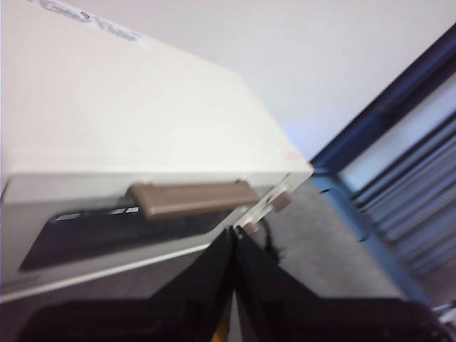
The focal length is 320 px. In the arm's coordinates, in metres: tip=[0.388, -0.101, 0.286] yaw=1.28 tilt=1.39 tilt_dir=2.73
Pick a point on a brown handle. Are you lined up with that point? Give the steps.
Brown handle: pixel (192, 199)
Where the gripper would land if it went straight down: (154, 332)
Offset right in the picture: about 0.010 m
Offset up in the picture: about 0.115 m
Picture right, in the arm's axes = (cos(yaw), sin(yaw)) = (cos(1.28), sin(1.28)) = (0.287, 0.958)
Picture up, in the arm's axes = (-sin(yaw), cos(yaw)) = (-0.958, 0.287)
Move = offset right * picture right + offset up * picture up = 0.010 * (0.287, 0.958) + 0.115 * (-0.958, 0.287) = (-0.107, 0.043) m
New position = tip + move = (0.388, -0.101) + (-0.107, 0.043) = (0.281, -0.058) m
Distance to move = sqrt((-0.107)^2 + 0.043^2) = 0.115 m
Lined up (within 0.02 m)? 0.115 >= 0.02, so no
